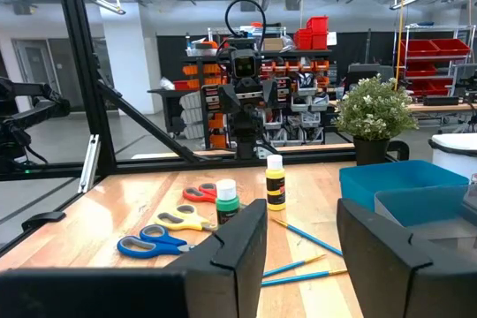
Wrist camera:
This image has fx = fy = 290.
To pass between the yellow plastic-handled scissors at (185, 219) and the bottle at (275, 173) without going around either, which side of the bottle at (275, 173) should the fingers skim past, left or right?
left
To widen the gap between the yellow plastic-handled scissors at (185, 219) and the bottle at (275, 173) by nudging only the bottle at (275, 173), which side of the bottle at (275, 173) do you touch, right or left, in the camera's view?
left
